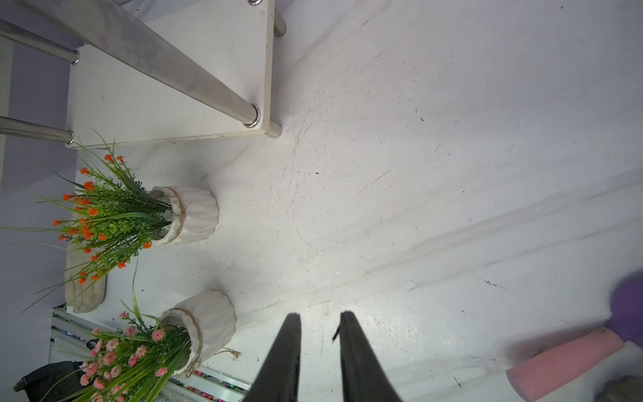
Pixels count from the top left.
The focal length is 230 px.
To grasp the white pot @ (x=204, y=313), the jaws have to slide left.
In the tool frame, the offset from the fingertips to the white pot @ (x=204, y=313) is 17.3 cm to the left, 21.0 cm down and 16.6 cm forward.
